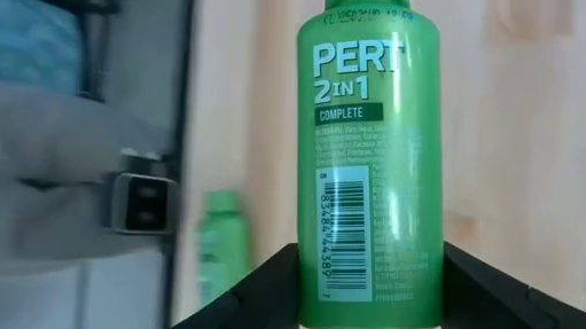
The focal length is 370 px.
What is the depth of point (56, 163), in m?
0.420
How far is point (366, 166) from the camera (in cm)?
8.4
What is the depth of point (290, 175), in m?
0.256
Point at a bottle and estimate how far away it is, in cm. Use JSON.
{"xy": [369, 169], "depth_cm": 8.4}
